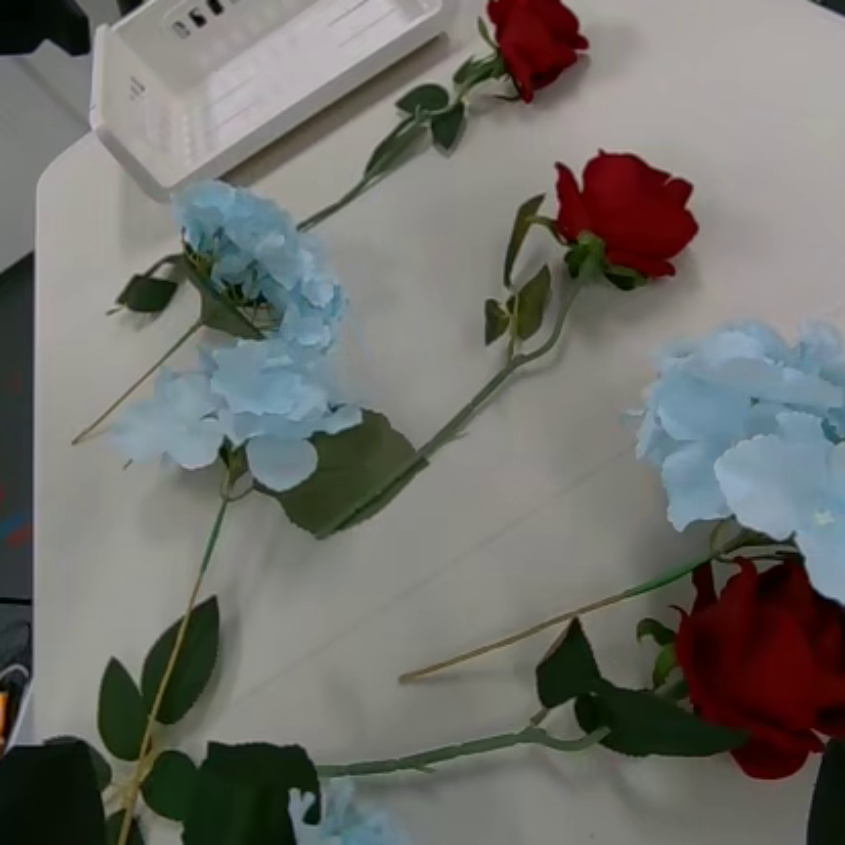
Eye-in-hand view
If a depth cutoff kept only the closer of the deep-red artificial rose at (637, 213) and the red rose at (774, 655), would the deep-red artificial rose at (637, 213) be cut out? yes
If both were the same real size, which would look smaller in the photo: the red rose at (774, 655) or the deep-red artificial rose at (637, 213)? the deep-red artificial rose
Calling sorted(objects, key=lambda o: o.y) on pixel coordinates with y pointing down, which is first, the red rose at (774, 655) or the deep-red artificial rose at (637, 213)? the deep-red artificial rose
